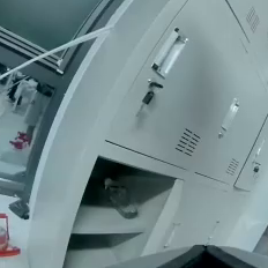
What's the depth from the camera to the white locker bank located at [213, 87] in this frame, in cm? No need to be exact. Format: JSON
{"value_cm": 43}
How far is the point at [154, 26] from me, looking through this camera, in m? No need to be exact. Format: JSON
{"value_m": 0.33}
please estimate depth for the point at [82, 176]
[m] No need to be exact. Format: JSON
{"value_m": 0.35}
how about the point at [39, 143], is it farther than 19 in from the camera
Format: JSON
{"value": true}
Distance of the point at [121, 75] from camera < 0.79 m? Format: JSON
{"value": true}
